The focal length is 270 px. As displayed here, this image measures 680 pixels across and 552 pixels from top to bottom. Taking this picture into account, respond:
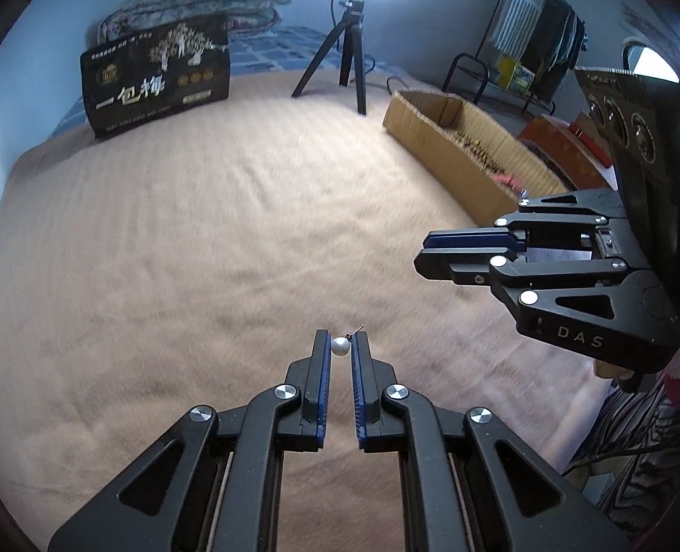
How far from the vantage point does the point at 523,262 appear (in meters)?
0.103

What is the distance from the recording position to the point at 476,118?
1.167ft

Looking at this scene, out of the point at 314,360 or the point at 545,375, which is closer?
the point at 314,360

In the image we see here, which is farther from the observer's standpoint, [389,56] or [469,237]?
[389,56]

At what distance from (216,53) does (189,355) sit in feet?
1.361

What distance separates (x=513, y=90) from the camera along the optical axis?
1.489m

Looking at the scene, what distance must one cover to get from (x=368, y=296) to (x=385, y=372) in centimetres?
11.0

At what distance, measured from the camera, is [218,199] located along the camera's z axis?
0.743 feet

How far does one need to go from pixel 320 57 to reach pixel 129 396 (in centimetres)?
49.0

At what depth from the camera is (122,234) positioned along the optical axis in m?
0.187

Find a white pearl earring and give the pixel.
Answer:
(340, 345)

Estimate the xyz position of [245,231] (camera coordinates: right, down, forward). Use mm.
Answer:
(-78, -37, 214)

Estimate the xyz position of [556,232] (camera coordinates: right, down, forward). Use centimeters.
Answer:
(12.2, -2.4, 11.6)

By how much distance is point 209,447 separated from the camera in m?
0.056

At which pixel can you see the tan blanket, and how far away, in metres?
(205, 239), 0.202 metres

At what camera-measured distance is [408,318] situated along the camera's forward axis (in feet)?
0.653

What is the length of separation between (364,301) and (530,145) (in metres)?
1.800

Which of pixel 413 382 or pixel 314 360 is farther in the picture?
pixel 413 382

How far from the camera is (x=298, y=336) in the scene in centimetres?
17.7
